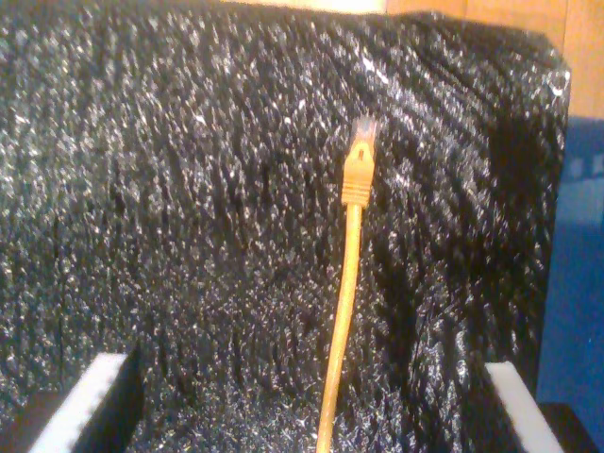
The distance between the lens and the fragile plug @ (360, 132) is 24.5 centimetres.
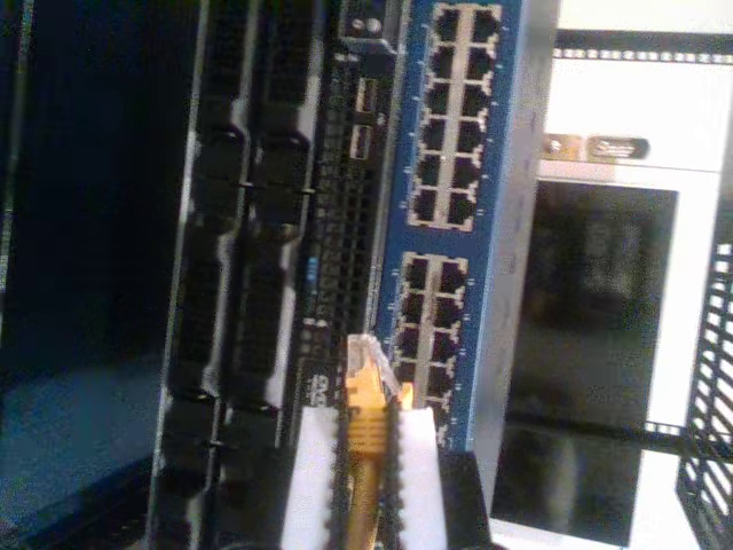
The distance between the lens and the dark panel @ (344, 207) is 28.0 centimetres.
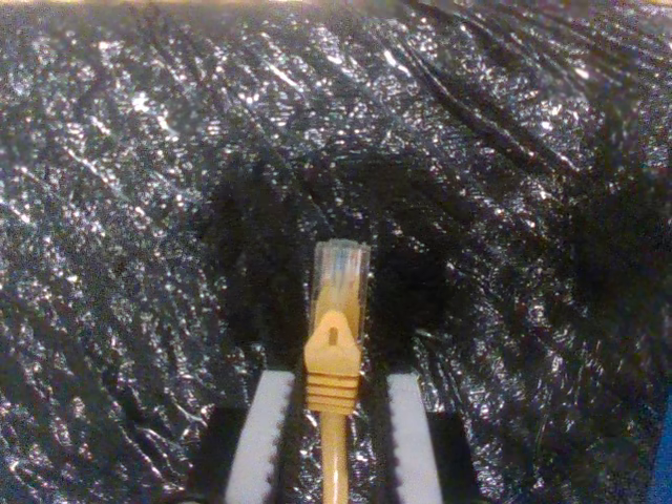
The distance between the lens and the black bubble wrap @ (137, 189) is 13.8 centimetres.
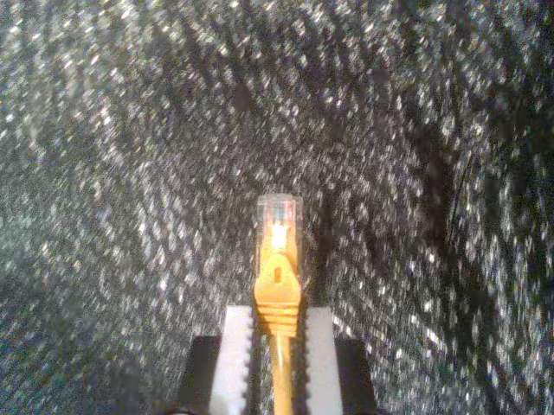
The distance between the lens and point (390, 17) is 20.1 centimetres.
